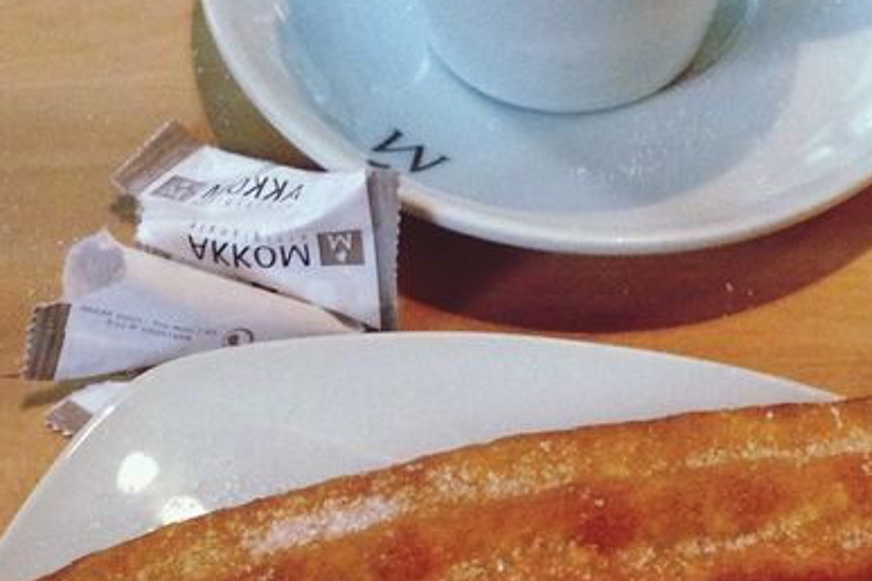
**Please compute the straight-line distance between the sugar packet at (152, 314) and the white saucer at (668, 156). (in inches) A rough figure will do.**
4 in

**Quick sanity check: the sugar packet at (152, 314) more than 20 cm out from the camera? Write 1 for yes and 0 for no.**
1

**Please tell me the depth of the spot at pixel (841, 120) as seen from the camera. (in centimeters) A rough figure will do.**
43 cm

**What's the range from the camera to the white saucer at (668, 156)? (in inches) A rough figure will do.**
17 in

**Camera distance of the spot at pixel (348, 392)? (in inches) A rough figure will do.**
16 in

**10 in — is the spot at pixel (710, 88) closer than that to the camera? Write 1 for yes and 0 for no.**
0

